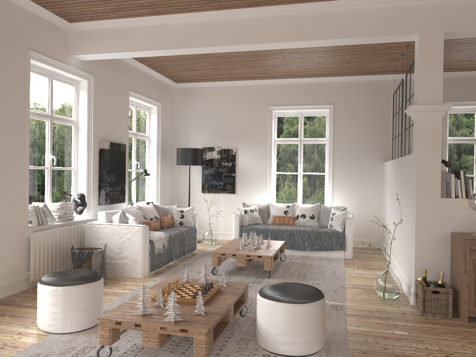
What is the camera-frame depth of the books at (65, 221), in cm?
511.7
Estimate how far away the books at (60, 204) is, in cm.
509.7
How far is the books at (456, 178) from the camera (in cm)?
414.7
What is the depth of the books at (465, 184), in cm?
414.2
